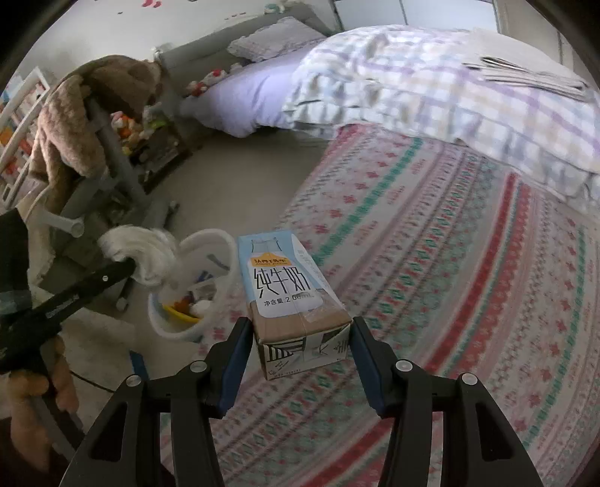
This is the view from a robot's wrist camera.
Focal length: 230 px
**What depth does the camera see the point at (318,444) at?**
Depth: 154 millimeters.

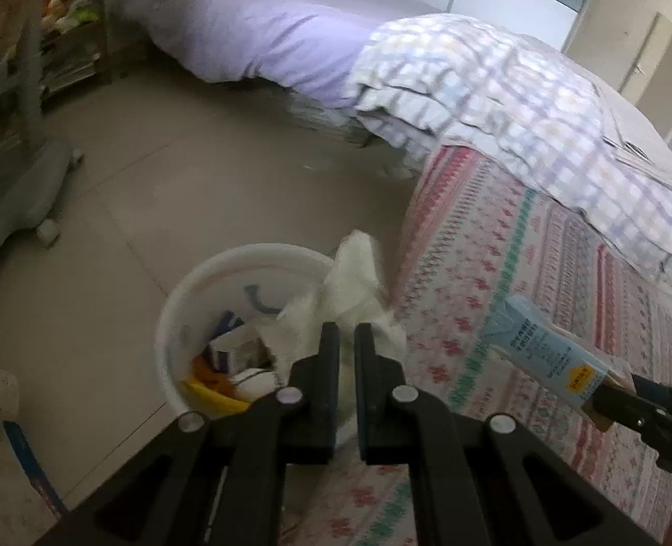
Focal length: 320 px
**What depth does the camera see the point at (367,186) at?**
Depth: 818 millimeters.

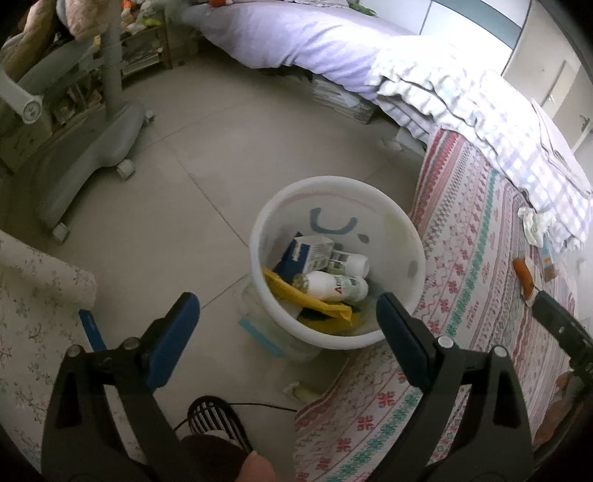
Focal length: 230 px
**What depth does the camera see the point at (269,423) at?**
Depth: 346 millimeters.

